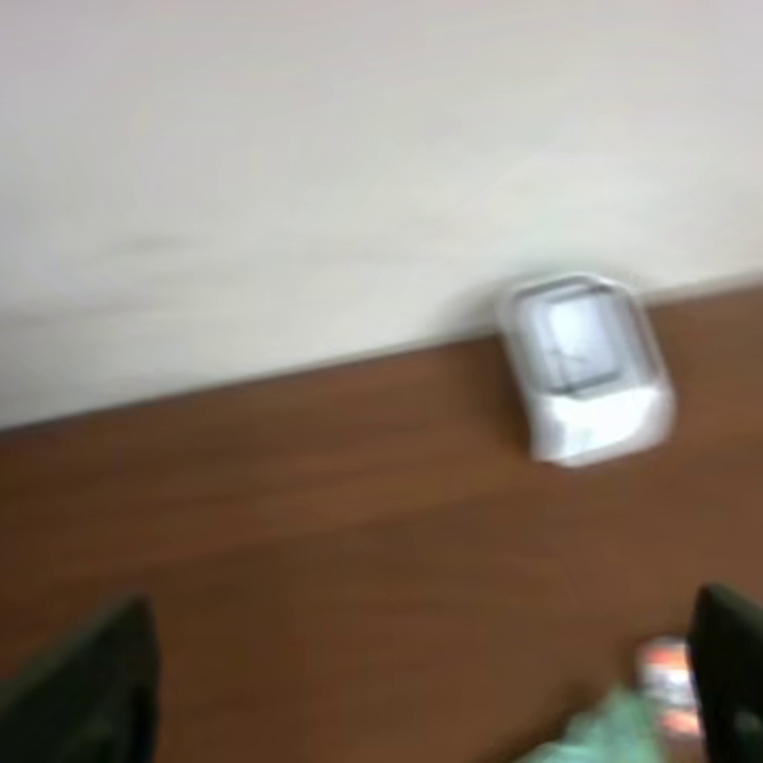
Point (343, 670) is 0.000 m above the table.
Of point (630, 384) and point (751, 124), point (630, 384) is lower.
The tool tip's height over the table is 0.408 m.
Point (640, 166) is 0.168 m above the table.
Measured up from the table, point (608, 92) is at 0.235 m.
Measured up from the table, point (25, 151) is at 0.263 m.
